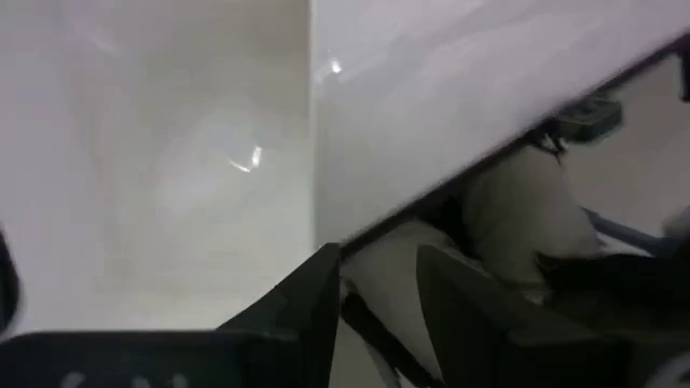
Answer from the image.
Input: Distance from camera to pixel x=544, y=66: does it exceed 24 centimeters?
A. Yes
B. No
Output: A. Yes
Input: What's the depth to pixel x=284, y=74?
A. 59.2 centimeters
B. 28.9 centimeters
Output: B. 28.9 centimeters
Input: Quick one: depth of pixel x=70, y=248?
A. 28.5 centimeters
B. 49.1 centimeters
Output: A. 28.5 centimeters
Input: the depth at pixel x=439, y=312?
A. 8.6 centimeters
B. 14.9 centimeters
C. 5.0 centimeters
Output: A. 8.6 centimeters
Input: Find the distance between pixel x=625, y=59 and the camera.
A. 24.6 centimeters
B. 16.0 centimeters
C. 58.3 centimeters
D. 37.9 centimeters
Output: D. 37.9 centimeters
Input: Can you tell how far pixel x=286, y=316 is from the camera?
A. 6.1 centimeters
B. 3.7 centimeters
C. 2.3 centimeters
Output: A. 6.1 centimeters
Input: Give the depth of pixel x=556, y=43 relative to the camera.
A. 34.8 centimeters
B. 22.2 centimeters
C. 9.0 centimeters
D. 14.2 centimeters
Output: A. 34.8 centimeters
